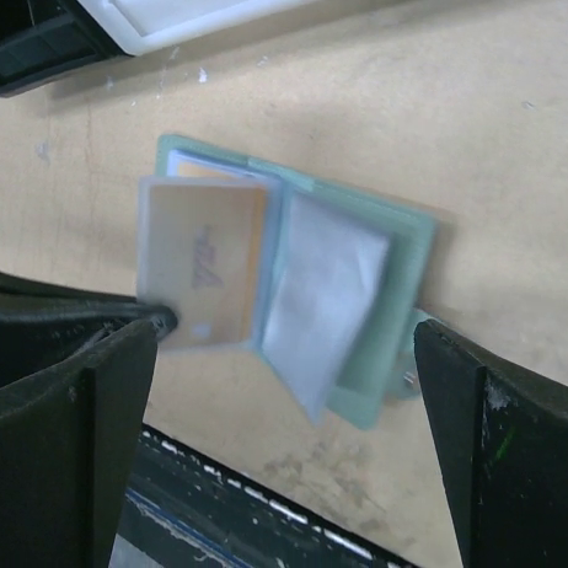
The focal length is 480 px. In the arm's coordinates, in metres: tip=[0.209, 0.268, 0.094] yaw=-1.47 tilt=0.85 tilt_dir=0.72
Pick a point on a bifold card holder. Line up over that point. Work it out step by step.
Bifold card holder: pixel (276, 261)
Where the gripper would land: (370, 286)
Gap right in the picture ≈ -0.053 m
Gap up in the picture ≈ 0.003 m
Picture right, in the arm's axes = (cos(yaw), sin(yaw)) = (cos(-1.47), sin(-1.47)) = (0.101, -0.995)
Picture up, in the arm's axes = (-sin(yaw), cos(yaw)) = (0.995, 0.101)
Move = gap right · picture right + gap up · picture up = -0.053 · (0.101, -0.995) + 0.003 · (0.995, 0.101) = (-0.002, 0.053) m
New position = tip + move = (0.209, 0.268) + (-0.002, 0.053) = (0.207, 0.321) m
Length of the move = √((-0.002)² + 0.053²) = 0.053 m
Already lined up (within 0.02 m)? 0.053 ≥ 0.02, so no
